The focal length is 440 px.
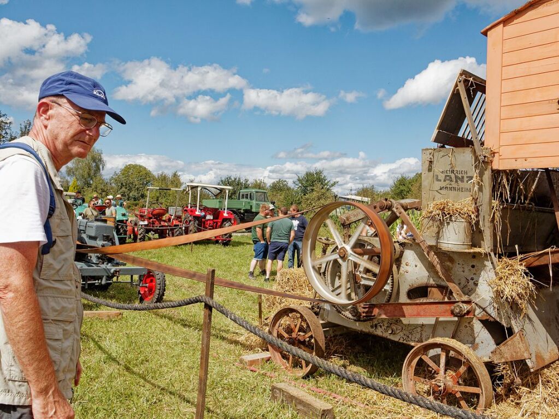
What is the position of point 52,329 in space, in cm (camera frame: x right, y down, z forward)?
(-84, 44, 164)

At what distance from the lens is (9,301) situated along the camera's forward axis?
1.44m

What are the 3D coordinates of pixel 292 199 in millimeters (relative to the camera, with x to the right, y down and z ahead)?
(1262, -999, 42781)

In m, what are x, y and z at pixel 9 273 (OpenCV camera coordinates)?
(-0.87, 0.21, 1.43)

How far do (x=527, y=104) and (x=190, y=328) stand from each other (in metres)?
4.86

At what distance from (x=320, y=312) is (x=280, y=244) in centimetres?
516

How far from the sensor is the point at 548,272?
184 inches

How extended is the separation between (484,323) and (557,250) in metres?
0.90

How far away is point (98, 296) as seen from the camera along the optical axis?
7.75m

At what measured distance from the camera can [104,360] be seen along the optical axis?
483 cm

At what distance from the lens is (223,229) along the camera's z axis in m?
3.72

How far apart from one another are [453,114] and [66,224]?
14.8 ft

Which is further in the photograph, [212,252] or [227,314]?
[212,252]

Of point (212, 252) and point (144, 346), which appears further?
point (212, 252)

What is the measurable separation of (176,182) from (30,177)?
51.9 m

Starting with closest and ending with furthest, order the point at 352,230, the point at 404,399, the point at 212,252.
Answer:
1. the point at 404,399
2. the point at 352,230
3. the point at 212,252

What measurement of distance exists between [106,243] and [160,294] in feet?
6.04

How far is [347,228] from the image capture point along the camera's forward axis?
14.4 feet

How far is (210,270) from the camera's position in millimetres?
3287

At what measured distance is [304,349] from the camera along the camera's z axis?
4.95 m

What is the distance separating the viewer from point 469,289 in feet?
13.4

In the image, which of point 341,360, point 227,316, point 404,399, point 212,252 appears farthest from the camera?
point 212,252

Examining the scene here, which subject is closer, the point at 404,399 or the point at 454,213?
the point at 404,399
